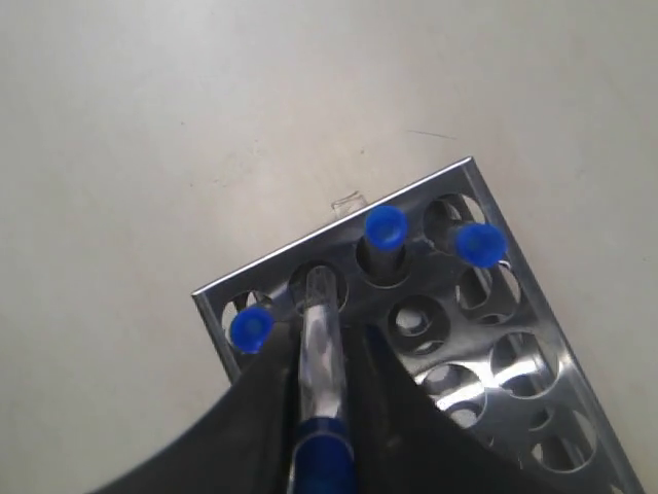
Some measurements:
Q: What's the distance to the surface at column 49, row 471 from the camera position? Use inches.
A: 10.5 in
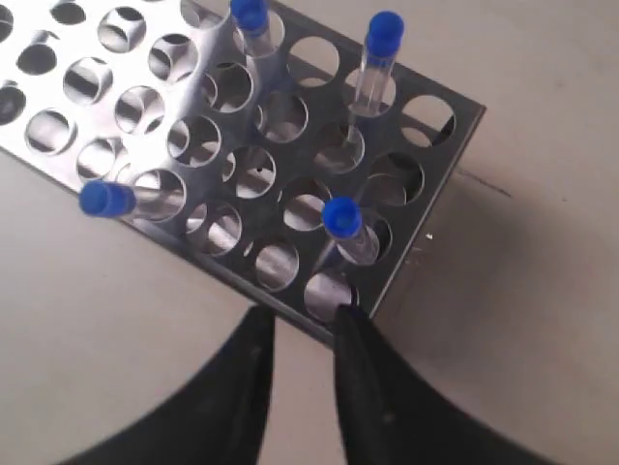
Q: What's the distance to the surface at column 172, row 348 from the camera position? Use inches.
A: 10.2 in
